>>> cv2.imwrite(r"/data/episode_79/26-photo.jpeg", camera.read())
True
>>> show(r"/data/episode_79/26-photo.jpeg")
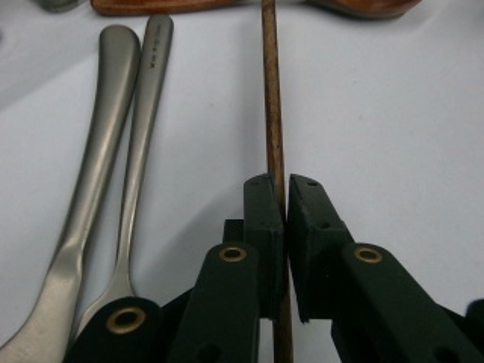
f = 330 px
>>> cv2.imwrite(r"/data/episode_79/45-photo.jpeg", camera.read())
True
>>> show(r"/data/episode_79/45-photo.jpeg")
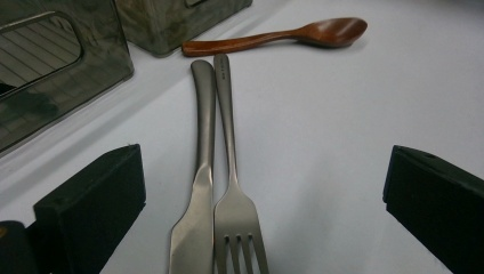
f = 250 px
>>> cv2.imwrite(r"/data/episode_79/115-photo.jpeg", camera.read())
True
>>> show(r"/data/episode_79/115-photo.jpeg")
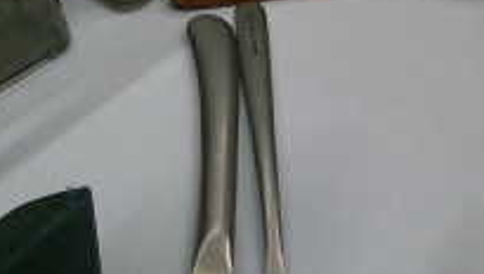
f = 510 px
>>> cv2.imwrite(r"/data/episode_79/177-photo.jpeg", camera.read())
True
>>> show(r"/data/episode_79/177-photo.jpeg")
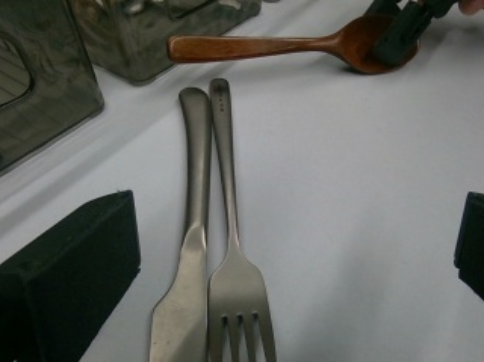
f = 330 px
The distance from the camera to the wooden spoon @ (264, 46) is 21.1cm.
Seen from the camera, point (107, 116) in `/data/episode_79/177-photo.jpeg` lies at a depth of 20.4cm.
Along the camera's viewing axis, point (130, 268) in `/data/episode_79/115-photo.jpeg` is 14.6cm out.
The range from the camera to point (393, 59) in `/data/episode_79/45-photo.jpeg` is 24.4cm.
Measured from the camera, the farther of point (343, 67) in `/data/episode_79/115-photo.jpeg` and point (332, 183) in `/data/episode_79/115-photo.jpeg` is point (343, 67) in `/data/episode_79/115-photo.jpeg`.
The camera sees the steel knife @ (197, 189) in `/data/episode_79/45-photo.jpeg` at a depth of 14.0cm.
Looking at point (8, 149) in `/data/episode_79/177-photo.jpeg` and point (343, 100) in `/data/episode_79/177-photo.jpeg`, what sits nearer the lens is point (8, 149) in `/data/episode_79/177-photo.jpeg`.
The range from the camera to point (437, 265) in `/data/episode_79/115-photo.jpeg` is 14.4cm.
